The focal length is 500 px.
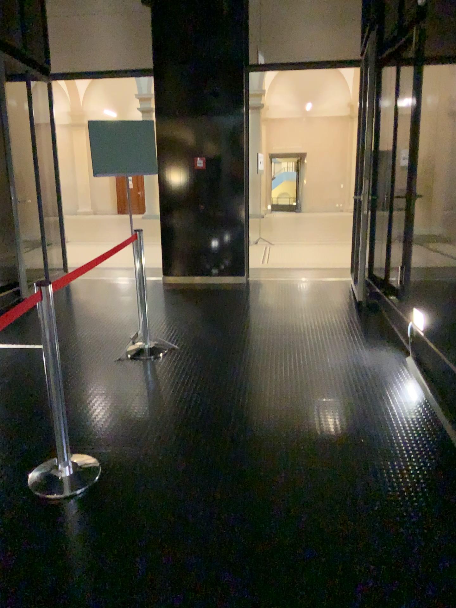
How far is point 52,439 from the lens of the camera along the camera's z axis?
8.63ft

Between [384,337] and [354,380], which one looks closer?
[354,380]

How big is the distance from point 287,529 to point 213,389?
1344 millimetres

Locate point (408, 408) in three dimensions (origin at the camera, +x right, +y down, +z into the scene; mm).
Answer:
(1123, 688, 3119)

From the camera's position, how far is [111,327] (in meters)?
4.18

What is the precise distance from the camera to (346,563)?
1957 millimetres

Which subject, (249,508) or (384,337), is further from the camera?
(384,337)

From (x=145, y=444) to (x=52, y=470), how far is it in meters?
0.51

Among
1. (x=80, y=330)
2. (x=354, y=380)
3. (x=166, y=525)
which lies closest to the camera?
(x=166, y=525)

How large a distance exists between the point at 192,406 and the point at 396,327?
185cm

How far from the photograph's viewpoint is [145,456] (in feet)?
8.84

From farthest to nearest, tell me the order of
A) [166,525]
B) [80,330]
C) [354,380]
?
[80,330]
[354,380]
[166,525]

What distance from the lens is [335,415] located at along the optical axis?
122 inches

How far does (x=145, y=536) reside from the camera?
2.11 meters

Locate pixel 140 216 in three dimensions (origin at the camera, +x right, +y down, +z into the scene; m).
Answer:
(-0.69, -0.64, 3.99)

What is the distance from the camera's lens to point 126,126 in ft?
12.6

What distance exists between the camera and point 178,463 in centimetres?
264

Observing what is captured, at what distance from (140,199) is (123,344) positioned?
118 cm

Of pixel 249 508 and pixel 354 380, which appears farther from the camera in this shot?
pixel 354 380

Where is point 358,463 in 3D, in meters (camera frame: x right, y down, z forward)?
(0.67, 0.85, 2.58)

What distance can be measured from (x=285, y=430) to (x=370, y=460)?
0.53 m

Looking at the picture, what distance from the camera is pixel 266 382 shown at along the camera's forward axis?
356 centimetres

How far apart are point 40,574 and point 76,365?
1.93 m
